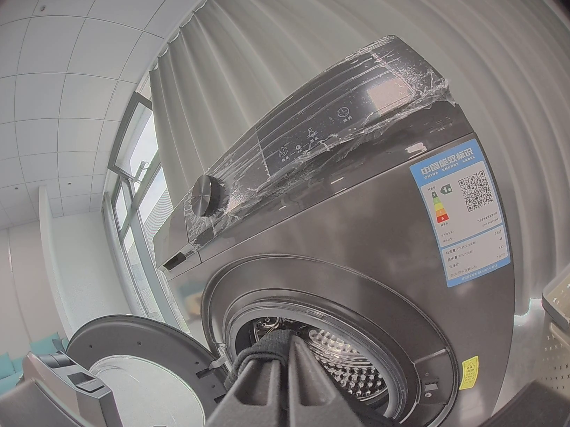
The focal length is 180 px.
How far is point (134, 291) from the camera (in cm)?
301.6
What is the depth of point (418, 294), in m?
0.14
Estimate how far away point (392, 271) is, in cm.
14.9
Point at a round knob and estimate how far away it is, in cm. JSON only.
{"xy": [205, 200], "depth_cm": 23.1}
